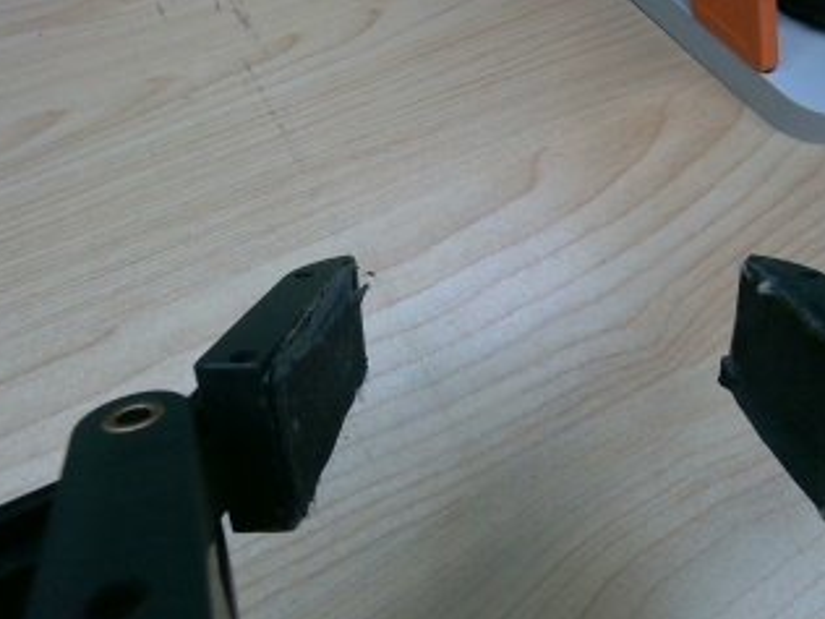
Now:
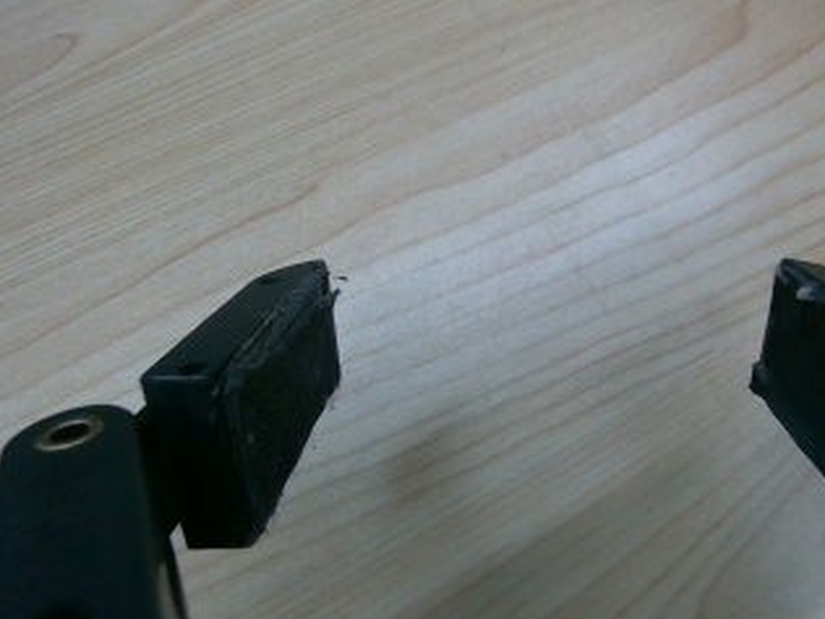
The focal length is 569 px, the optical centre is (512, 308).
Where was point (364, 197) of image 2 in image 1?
[160, 341]
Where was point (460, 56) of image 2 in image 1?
[275, 199]
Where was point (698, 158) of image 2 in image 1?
[478, 304]
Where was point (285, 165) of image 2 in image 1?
[88, 307]
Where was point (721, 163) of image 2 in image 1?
[498, 309]
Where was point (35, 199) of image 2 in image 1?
out of view
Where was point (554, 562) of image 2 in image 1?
out of view
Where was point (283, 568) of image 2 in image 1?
out of view
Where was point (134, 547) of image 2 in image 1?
on the gripper
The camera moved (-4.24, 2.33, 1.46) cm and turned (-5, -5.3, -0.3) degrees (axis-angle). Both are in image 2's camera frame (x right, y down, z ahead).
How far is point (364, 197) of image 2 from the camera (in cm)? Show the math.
In image 1: (160, 341)
Lens distortion: small
Without the rotation = (160, 341) rotated by (5, 5.3, 0.3) degrees = (229, 289)
Disparity in x = 229 - 364 = -135 px
Pixels from centre = 229 - 512 = -283 px
Depth = (focal length * move right - pixels from centre * move ahead) / disparity = (569 * (-4.24) - (-283) * 1.46) / (-135) = (-2412.56 - (-413.18)) / (-135) = -1999.38 / (-135) = 14.8 cm
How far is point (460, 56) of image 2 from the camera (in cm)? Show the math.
In image 1: (275, 199)
Lens distortion: small
Without the rotation = (275, 199) rotated by (5, 5.3, 0.3) degrees = (331, 150)
Disparity in x = 331 - 460 = -129 px
Pixels from centre = 331 - 512 = -181 px
Depth = (focal length * move right - pixels from centre * move ahead) / disparity = (569 * (-4.24) - (-181) * 1.46) / (-129) = (-2412.56 - (-264.26)) / (-129) = -2148.3 / (-129) = 16.7 cm
